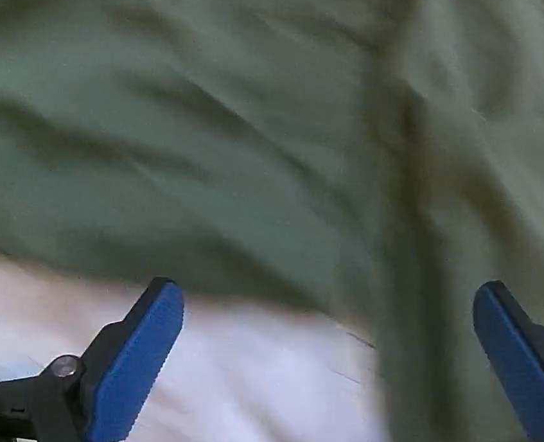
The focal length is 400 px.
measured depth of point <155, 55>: 0.165 metres.
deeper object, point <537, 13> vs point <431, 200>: Point <537, 13>.
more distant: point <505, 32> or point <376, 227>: Point <505, 32>.
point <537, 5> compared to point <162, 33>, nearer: Point <162, 33>.
